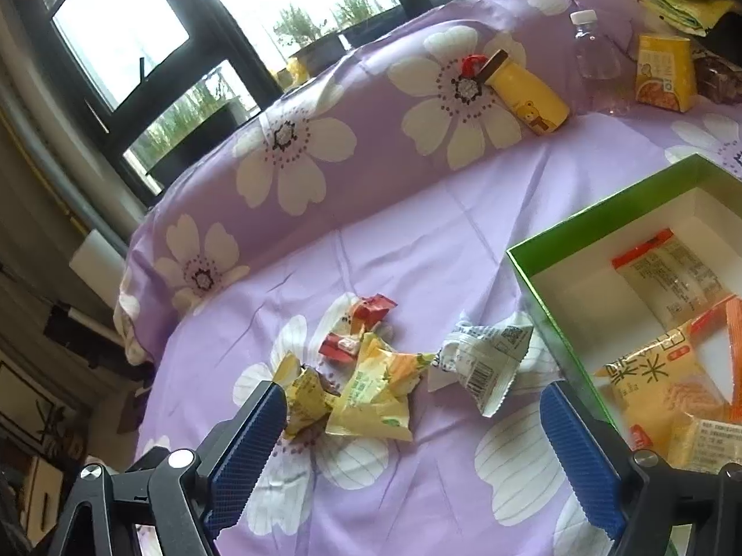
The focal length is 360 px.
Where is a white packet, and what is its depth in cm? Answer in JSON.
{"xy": [485, 360], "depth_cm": 23.8}
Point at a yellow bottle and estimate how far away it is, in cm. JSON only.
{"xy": [527, 101], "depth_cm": 44.1}
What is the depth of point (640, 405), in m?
0.171
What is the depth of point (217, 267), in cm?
61.5
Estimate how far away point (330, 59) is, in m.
1.050
